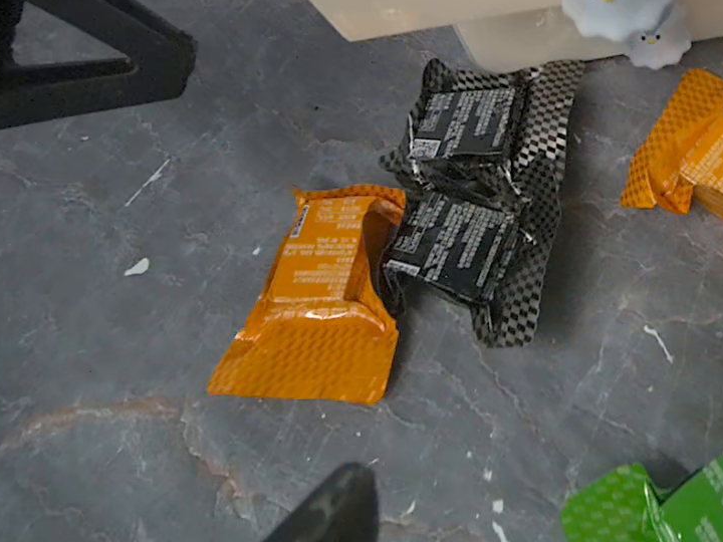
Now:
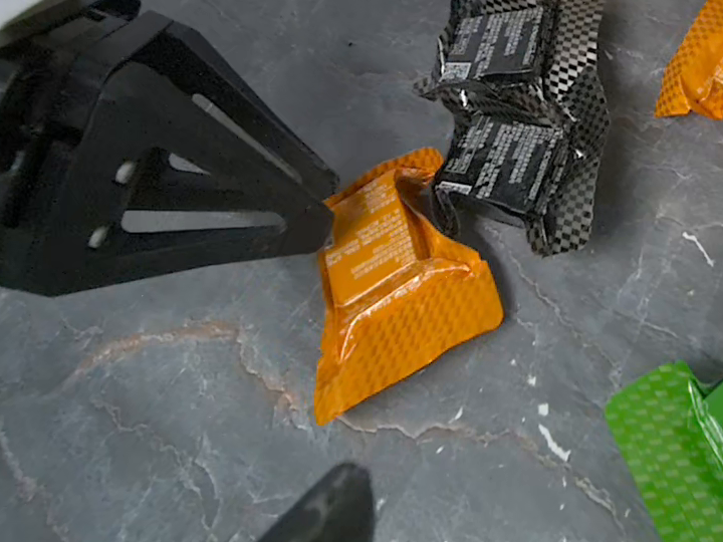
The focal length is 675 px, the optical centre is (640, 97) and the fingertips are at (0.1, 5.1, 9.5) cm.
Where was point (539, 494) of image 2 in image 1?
out of view
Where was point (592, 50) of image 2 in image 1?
[562, 136]
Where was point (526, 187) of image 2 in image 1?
[475, 272]
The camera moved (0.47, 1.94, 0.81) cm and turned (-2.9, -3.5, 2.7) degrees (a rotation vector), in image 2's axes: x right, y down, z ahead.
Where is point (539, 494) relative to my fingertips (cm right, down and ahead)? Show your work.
Match in image 1: out of view, so can't triangulate
Depth: about 20.6 cm
Right of the camera: about -3.1 cm
Down from the camera: about 11.3 cm
From the fingertips = (right, down, depth) - fingertips = (-3.1, 11.3, 20.6) - (0.1, 5.1, 9.5) = (-3.2, 6.2, 11.1) cm
Between the fingers? no
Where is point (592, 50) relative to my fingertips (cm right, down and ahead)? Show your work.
Match in image 1: (562, 136)
Lens distortion: small, but non-square pixels can throw off triangulation
Depth: about 27.1 cm
Right of the camera = (x - centre x) * depth / focal length = (592 - 640) * 27.1 / 675 = -1.9 cm
Down from the camera = (y - centre y) * depth / focal length = (50 - 97) * 27.1 / 675 = -1.9 cm
From the fingertips = (right, down, depth) - fingertips = (-1.9, -1.9, 27.1) - (0.1, 5.1, 9.5) = (-2.0, -7.0, 17.6) cm
Between the fingers? no
